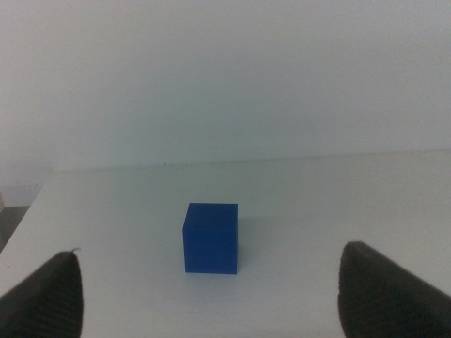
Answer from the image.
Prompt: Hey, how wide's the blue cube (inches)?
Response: 2.0 in.

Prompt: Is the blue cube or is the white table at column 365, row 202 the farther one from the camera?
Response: The white table.

